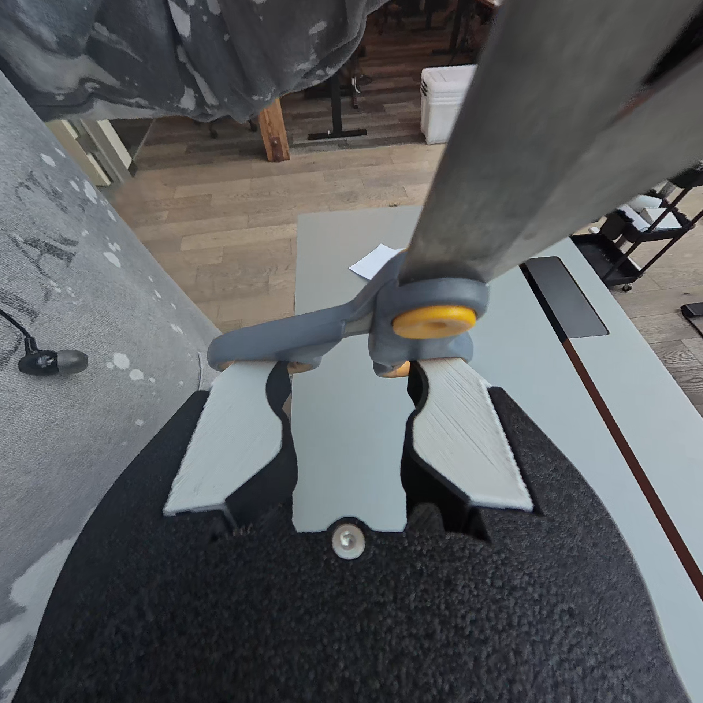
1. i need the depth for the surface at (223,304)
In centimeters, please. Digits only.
171.9
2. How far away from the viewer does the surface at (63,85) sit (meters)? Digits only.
0.204
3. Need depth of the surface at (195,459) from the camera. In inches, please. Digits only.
2.7
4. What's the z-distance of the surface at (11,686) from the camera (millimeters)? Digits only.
118
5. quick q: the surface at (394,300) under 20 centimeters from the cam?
Yes.
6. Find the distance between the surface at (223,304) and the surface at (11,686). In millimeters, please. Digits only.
1762
